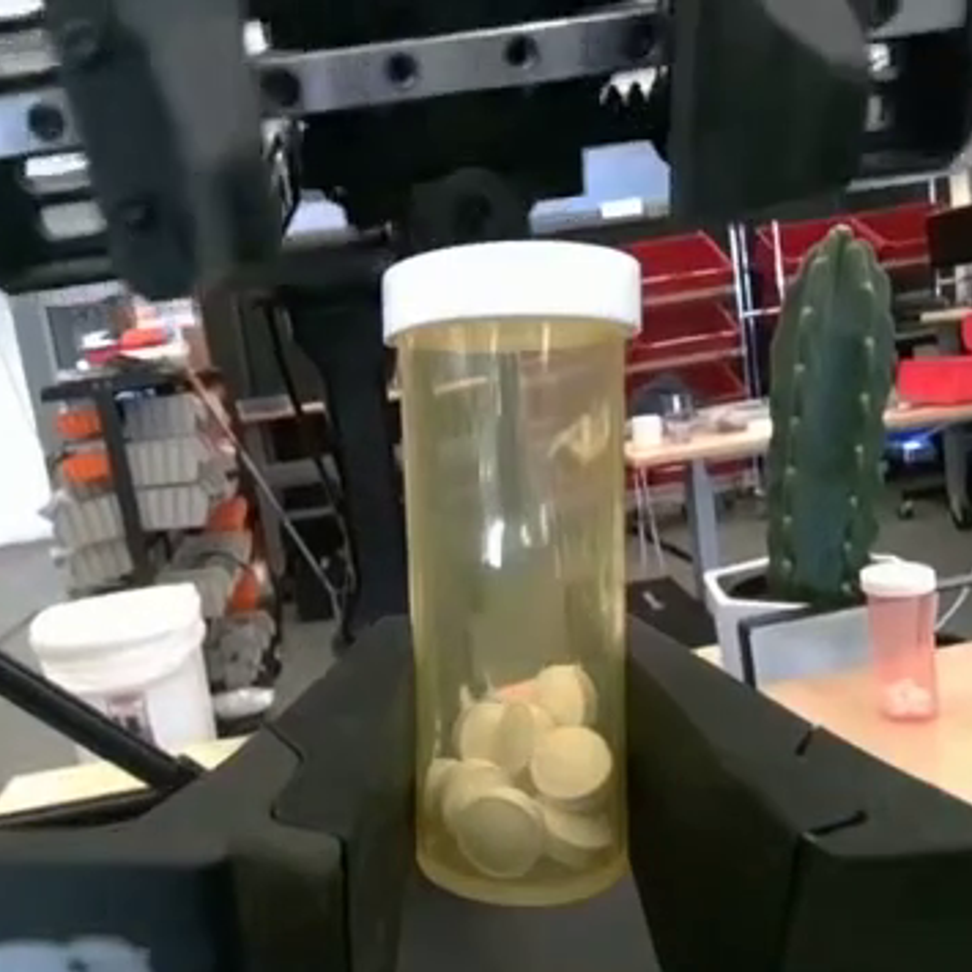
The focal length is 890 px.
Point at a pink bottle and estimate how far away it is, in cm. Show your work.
Position in the image: (896, 584)
Edge pixels: (897, 562), (901, 718)
Apparent size = √((901 - 897)² + (718 - 562)²) = 156 px
Real size ≈ 6.4 cm
Depth = focal length · real size / apparent size = 890 · 6.4 / 156 = 36.5 cm
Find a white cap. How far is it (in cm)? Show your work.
Position in the image: (557, 277)
Edge pixels: (381, 291), (639, 285)
Apparent size = √((639 - 381)² + (291 - 285)²) = 258 px
Real size ≈ 2.7 cm
Depth = focal length · real size / apparent size = 890 · 2.7 / 258 = 9.3 cm
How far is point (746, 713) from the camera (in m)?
0.08
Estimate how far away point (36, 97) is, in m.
0.16
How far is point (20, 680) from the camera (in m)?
0.61
